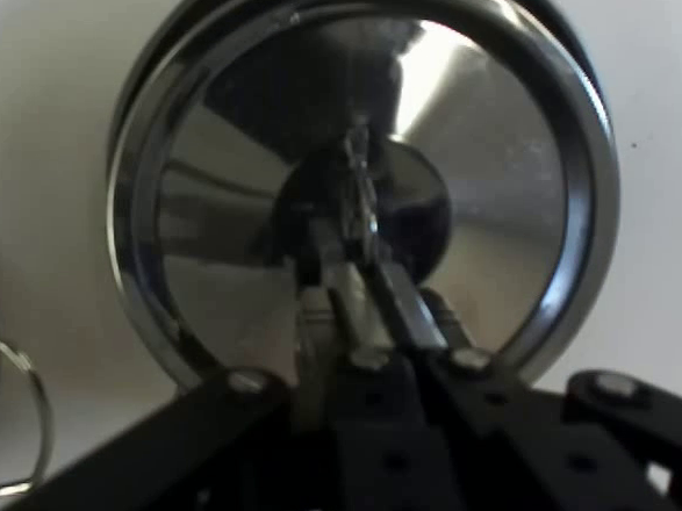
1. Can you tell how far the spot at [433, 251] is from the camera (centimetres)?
18.5 centimetres
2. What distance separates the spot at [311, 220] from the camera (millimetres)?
179 millimetres
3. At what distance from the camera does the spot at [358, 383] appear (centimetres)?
12.6 centimetres
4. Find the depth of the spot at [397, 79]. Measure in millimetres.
171 millimetres
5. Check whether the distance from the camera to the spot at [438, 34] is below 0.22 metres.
yep
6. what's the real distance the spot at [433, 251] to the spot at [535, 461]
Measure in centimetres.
8.4 centimetres
